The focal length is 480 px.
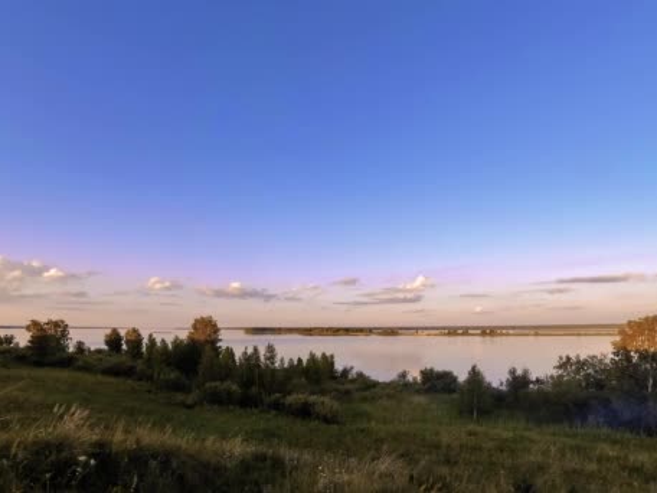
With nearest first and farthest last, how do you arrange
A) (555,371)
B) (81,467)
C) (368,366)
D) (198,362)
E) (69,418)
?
(81,467) < (69,418) < (555,371) < (198,362) < (368,366)

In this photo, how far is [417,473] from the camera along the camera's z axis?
594 centimetres

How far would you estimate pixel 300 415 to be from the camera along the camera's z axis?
23866 mm

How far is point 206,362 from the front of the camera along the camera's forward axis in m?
33.6

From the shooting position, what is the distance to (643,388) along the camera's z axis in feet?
82.6

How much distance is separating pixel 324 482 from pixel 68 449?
257 centimetres

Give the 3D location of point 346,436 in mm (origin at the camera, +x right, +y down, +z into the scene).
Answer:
(614, 6351, 15881)

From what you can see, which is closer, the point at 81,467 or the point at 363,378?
the point at 81,467

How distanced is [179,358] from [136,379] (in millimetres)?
3653

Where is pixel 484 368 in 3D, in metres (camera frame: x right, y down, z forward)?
(18.60, 14.52, 55.85)

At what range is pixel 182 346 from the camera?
133 feet

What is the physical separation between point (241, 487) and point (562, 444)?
600 inches

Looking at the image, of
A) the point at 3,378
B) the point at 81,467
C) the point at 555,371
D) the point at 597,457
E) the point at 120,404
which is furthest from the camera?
the point at 555,371

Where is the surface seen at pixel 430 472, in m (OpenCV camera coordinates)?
(1.42, 3.14, 6.57)

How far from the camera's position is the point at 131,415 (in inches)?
758

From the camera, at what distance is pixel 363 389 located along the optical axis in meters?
40.1

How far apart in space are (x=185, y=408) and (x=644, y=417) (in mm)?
24046

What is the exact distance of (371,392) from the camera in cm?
3727

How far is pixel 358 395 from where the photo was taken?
3656 cm

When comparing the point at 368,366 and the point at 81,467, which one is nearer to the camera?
the point at 81,467

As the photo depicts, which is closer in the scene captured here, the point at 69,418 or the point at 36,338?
the point at 69,418

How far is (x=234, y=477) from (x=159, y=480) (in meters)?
0.89

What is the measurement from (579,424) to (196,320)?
39.2m
